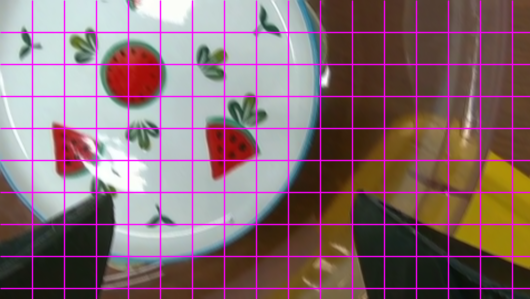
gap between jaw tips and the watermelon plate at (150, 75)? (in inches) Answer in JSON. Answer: {"answer_in": 5.3}
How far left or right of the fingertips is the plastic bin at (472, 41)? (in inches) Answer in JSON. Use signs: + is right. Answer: {"right_in": 5.9}
